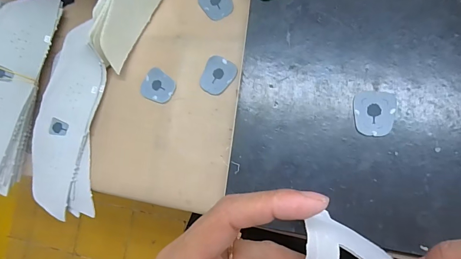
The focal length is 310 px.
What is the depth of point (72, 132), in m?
0.34
